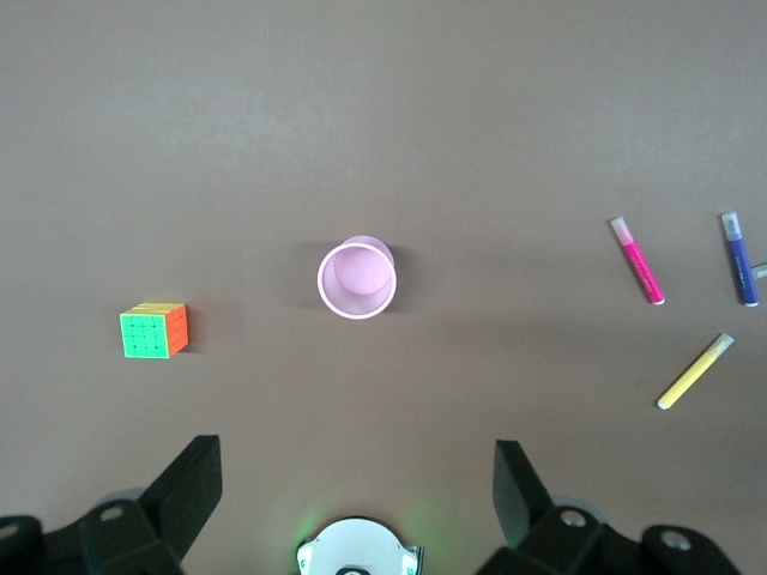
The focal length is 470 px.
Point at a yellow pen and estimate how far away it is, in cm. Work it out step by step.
Pixel: (710, 356)
Endpoints: (660, 408), (729, 335)
Apparent size = sqrt((729 - 660)^2 + (408 - 335)^2) = 100 px
True size ≈ 13.4 cm
Distance from the camera = focal length * true size / apparent size = 470 * 13.4 / 100 = 63.0 cm
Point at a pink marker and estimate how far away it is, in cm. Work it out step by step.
Pixel: (632, 250)
Endpoints: (615, 218), (660, 303)
Apparent size = sqrt((660 - 615)^2 + (303 - 218)^2) = 96 px
True size ≈ 13.0 cm
Distance from the camera = focal length * true size / apparent size = 470 * 13.0 / 96 = 63.6 cm
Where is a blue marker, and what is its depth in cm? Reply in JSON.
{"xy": [747, 284], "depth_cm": 60.1}
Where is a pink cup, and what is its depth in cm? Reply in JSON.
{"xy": [355, 276], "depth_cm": 62.0}
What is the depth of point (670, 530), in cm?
10.2
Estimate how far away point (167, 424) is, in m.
0.691
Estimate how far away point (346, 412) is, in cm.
67.7
